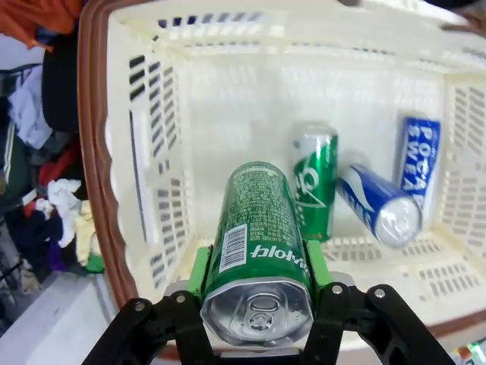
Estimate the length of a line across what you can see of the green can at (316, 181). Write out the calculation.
Actual span ≈ 4.8 cm
Opposite edges: (295, 181), (336, 182)
Span in pixels = √((336 - 295)² + (182 - 181)²) = 41 px
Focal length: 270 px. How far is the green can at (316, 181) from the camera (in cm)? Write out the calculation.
Distance = focal length · actual span / span in pixels = 270 · 4.8 / 41 = 31.6 cm
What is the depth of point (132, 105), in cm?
17.8
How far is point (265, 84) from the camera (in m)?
0.318
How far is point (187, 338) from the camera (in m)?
0.082
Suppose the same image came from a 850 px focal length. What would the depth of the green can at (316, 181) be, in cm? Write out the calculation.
Distance = focal length · actual span / span in pixels = 850 · 4.8 / 41 = 99.5 cm
